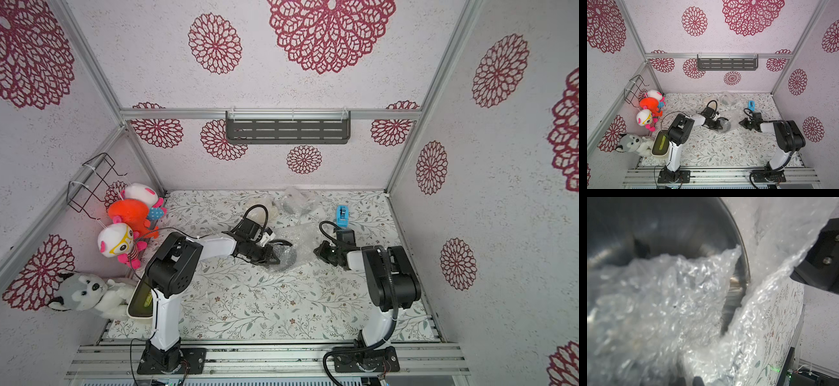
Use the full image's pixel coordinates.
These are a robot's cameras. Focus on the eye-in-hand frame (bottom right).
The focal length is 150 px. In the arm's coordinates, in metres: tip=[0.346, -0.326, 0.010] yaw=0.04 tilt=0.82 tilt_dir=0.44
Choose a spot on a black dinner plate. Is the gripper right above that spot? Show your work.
Black dinner plate: at (593, 220)
Going straight down, the gripper lands at: (691, 381)
Error right in the image ≈ -0.045 m
Error up in the image ≈ 0.084 m
Image right, in the arm's axes = (cos(yaw), sin(yaw)) = (cos(0.04), sin(0.04)) = (0.999, 0.040)
Image up, in the arm's axes = (-sin(yaw), cos(yaw)) = (-0.040, 0.999)
Move = error right · image right + error up · image up = -0.045 · (0.999, 0.040) + 0.084 · (-0.040, 0.999) = (-0.048, 0.082) m
New position = tip + move = (0.346, -0.326) + (-0.048, 0.082) = (0.298, -0.244) m
Distance to move = √((-0.048)² + 0.082²) = 0.095 m
Lined up (within 0.02 m)? 0.095 ≥ 0.02, so no
